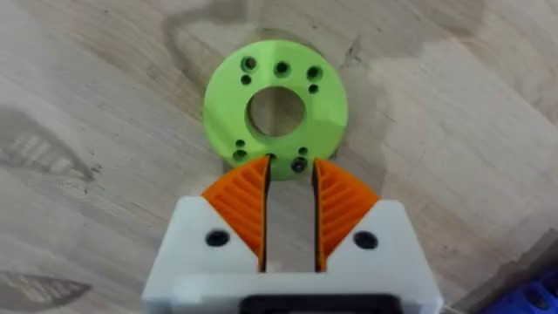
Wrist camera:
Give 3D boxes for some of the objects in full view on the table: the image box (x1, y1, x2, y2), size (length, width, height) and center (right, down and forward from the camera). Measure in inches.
- green ring: [203, 40, 348, 180], [3.3, 3.2, 0.8], [-0.1, -1.2, 7.9] in

